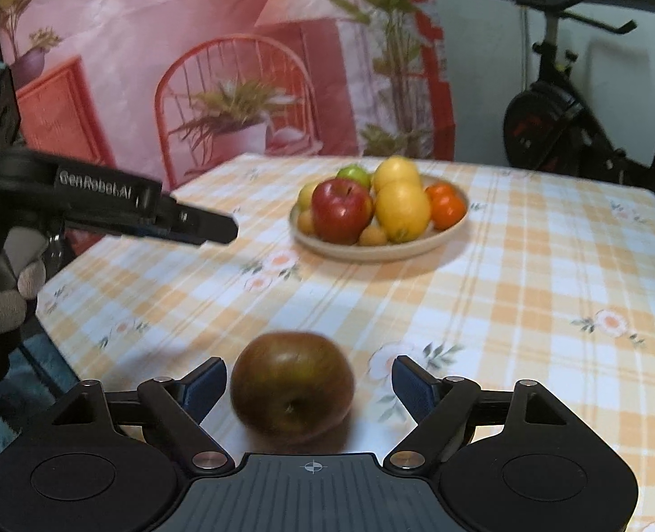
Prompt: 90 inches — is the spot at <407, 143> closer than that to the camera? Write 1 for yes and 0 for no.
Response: 1

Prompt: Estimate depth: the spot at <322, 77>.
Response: The distance from the camera to the spot at <322, 77> is 0.796 meters.

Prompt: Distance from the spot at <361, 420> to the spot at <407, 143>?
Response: The spot at <407, 143> and the spot at <361, 420> are 0.969 meters apart.

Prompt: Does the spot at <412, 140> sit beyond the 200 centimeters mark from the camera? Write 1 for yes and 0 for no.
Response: 0

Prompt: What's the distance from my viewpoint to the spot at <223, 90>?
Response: The range from the camera to the spot at <223, 90> is 0.706 meters.

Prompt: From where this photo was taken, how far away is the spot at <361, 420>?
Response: Seen from the camera, the spot at <361, 420> lies at a depth of 0.177 meters.

